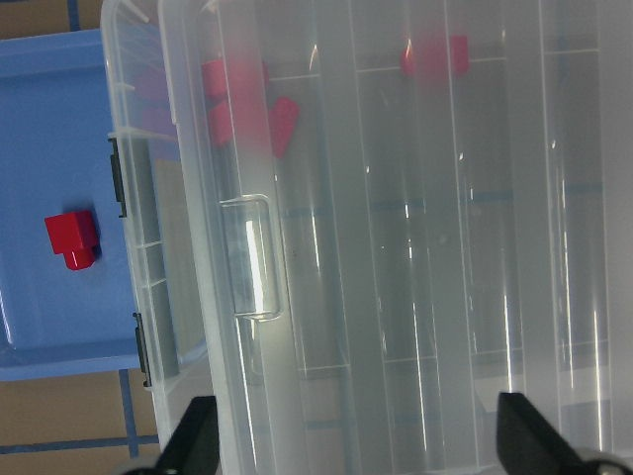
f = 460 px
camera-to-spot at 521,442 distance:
12.7 centimetres
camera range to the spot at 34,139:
45.8 centimetres
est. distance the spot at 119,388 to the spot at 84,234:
17.1 centimetres
